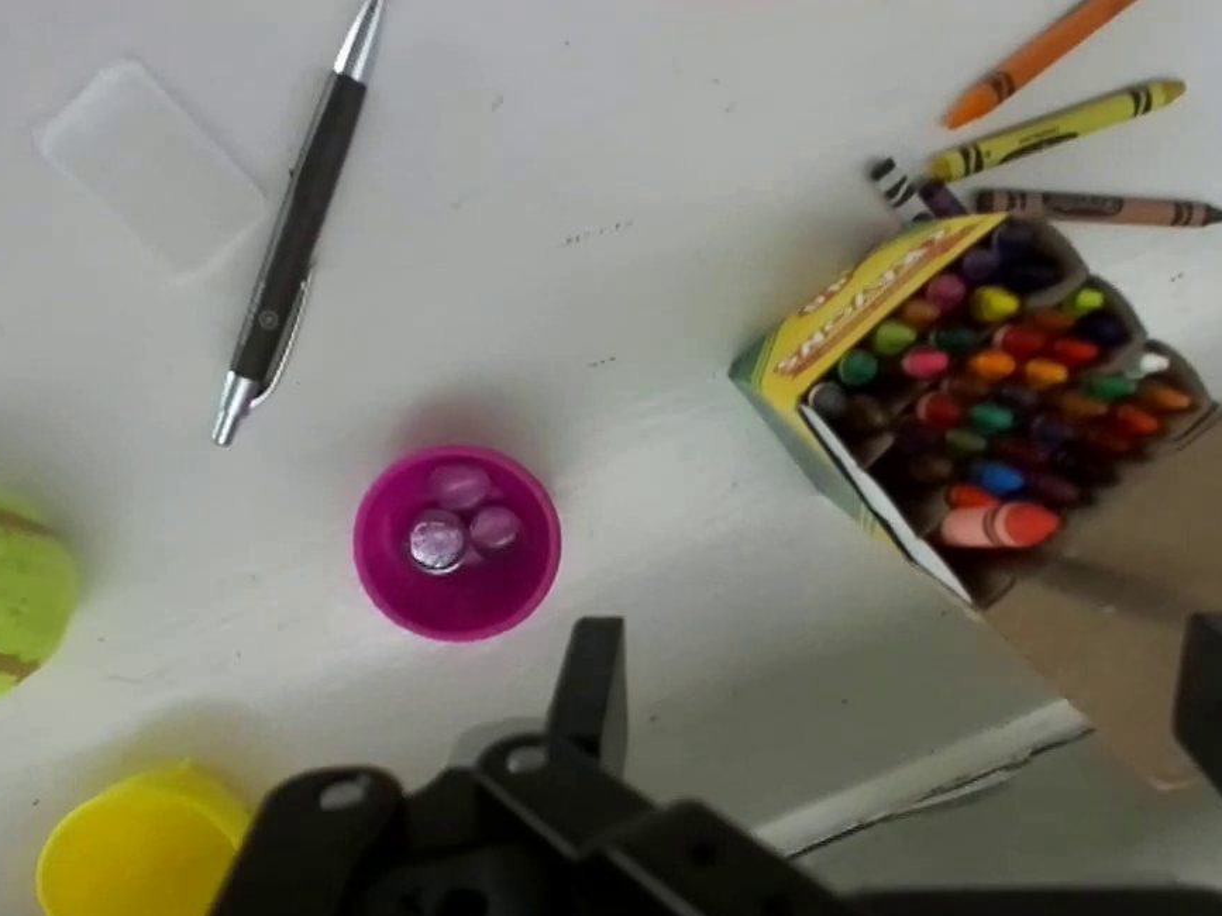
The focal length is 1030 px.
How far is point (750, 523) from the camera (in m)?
0.351
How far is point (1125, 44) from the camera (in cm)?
33.4
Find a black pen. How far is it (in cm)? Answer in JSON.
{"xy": [276, 307], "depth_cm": 30.2}
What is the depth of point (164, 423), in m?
0.312
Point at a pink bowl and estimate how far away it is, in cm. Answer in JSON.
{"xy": [471, 603], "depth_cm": 31.8}
